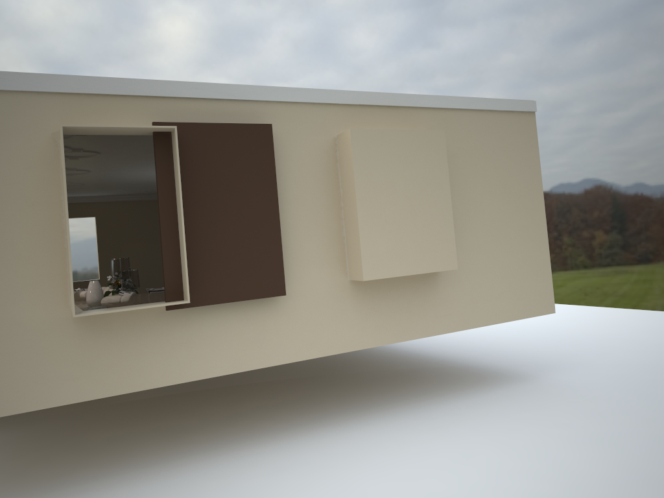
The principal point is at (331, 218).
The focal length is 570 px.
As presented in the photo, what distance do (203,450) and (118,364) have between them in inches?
50.0

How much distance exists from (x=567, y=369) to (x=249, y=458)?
3987 mm

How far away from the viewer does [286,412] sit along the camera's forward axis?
19.6ft

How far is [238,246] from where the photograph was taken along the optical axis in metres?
4.72

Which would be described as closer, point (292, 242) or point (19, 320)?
point (19, 320)

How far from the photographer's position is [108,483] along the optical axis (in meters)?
4.49

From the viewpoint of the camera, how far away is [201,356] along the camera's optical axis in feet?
15.2

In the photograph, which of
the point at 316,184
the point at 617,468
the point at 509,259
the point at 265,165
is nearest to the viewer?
the point at 617,468

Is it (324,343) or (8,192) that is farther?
(324,343)

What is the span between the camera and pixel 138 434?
5.69 m

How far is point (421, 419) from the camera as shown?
5379mm

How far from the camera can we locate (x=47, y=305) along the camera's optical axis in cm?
417

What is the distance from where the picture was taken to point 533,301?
632 centimetres

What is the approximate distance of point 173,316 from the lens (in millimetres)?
4570

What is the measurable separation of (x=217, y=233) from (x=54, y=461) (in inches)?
102

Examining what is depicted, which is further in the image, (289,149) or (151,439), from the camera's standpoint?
(151,439)

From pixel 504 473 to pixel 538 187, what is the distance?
343 centimetres

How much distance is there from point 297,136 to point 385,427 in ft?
9.08

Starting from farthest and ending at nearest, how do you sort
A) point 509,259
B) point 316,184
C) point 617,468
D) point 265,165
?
1. point 509,259
2. point 316,184
3. point 265,165
4. point 617,468

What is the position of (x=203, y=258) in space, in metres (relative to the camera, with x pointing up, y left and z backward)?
(-0.32, 1.03, -4.58)

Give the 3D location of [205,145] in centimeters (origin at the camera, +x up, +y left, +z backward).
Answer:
(59, 103, -466)

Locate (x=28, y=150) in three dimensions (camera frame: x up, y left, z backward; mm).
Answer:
(498, 2216, -4198)

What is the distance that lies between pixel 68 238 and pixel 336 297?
2.31 metres
